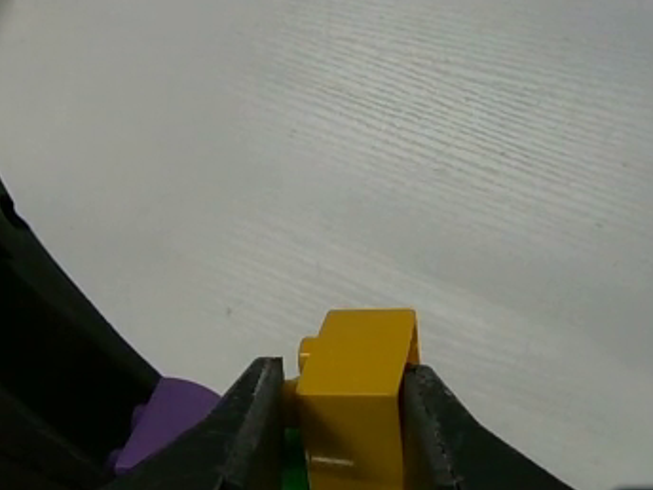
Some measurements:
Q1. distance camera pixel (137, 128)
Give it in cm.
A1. About 38.5 cm.

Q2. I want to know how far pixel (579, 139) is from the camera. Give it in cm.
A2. 29.8 cm from the camera.

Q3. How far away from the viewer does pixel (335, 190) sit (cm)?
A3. 33.7 cm or so.

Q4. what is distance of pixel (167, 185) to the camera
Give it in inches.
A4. It's 14.7 in away.

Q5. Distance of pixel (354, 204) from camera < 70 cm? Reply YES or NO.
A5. YES

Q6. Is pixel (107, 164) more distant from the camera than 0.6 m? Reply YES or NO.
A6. NO

